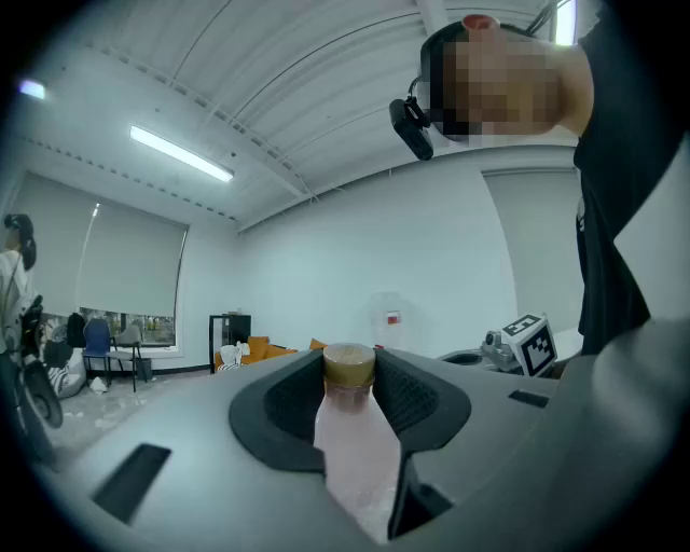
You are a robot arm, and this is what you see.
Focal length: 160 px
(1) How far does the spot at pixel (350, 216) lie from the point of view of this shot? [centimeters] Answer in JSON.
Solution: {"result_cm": 200.7}
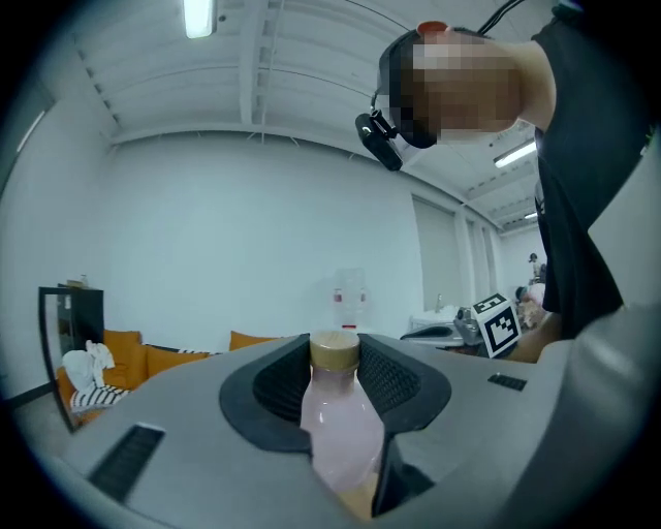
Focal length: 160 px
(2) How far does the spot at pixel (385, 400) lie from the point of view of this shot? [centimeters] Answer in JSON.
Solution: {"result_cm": 6.2}
